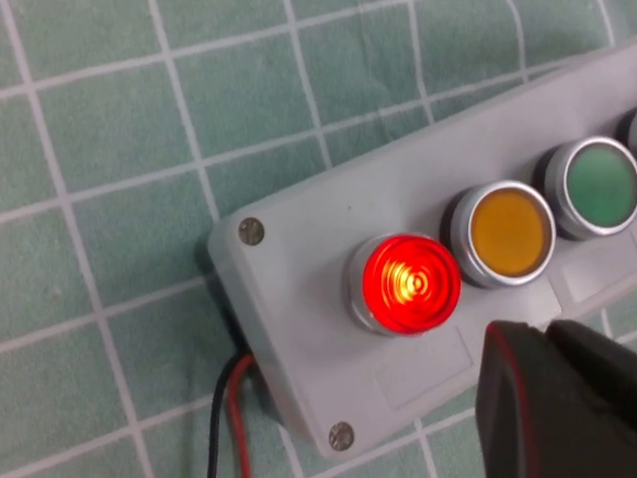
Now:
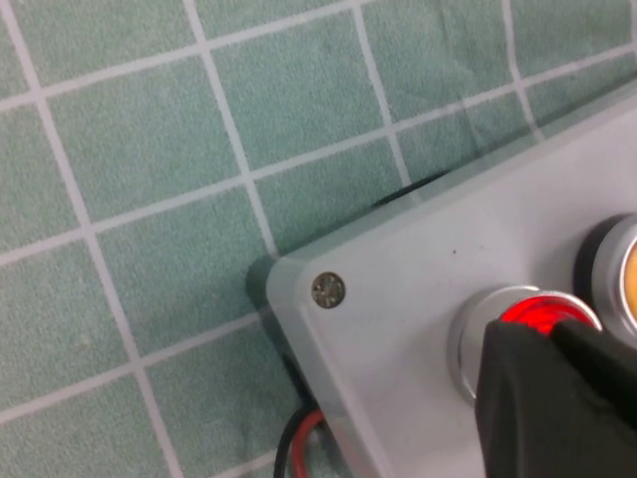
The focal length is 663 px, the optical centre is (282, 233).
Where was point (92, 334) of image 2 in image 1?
[64, 287]
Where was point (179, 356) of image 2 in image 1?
[136, 309]
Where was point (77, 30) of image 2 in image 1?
[62, 37]
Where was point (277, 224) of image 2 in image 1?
[223, 203]
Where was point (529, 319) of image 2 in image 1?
[400, 254]
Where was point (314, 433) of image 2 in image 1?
[248, 380]
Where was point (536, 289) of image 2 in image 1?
[407, 233]
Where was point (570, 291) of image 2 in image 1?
[436, 240]
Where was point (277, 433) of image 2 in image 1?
[216, 377]
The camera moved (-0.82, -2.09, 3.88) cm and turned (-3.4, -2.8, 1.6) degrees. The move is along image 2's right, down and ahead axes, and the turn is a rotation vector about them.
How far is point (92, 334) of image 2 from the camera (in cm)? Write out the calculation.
Same point in image 1: (64, 287)
Lens distortion: small
Corrected for the turn = (64, 287) rotated by (3.4, 2.8, -1.6) degrees = (101, 253)
Parallax in y = 253 - 334 = -81 px
Pixels from centre = 253 - 233 = 20 px
Depth = (focal length × move down - pixels from centre × move ahead) / parallax = (663 × (-2.09) - 20 × 3.88) / (-81) = (-1385.67 - 77.6) / (-81) = -1463.27 / (-81) = 18.1 cm
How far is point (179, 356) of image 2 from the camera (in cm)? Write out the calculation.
Same point in image 1: (136, 309)
Lens distortion: small
Corrected for the turn = (136, 309) rotated by (3.4, 2.8, -1.6) degrees = (172, 272)
Parallax in y = 272 - 356 = -84 px
Pixels from centre = 272 - 233 = 39 px
Depth = (focal length × move down - pixels from centre × move ahead) / parallax = (663 × (-2.09) - 39 × 3.88) / (-84) = (-1385.67 - 151.32) / (-84) = -1536.99 / (-84) = 18.3 cm
